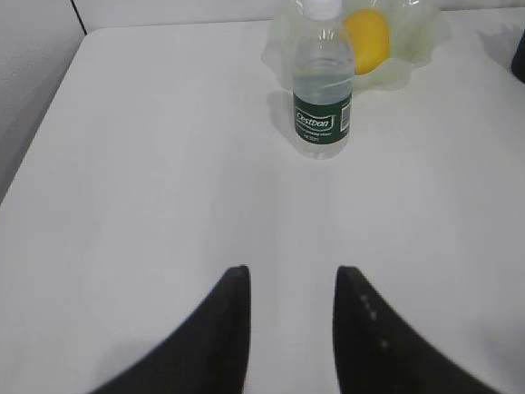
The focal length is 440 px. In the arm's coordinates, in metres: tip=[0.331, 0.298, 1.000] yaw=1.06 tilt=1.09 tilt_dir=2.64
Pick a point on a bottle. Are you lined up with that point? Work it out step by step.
Bottle: pixel (324, 68)
Going straight down, the gripper lands: below the picture
Offset right in the picture ≈ 0.031 m
Offset up in the picture ≈ 0.281 m
Picture right, in the arm's axes = (cos(yaw), sin(yaw)) = (cos(1.06), sin(1.06)) = (0.489, 0.872)
Picture up, in the arm's axes = (-sin(yaw), cos(yaw)) = (-0.872, 0.489)
Move = offset right × picture right + offset up × picture up = 0.031 × (0.489, 0.872) + 0.281 × (-0.872, 0.489) = (-0.230, 0.164) m
Goal = tip + move = (0.331, 0.298) + (-0.230, 0.164) = (0.101, 0.462) m
Length of the move = √((-0.230)² + 0.164²) = 0.282 m
Lined up (within 0.02 m)? 0.282 ≥ 0.02, so no
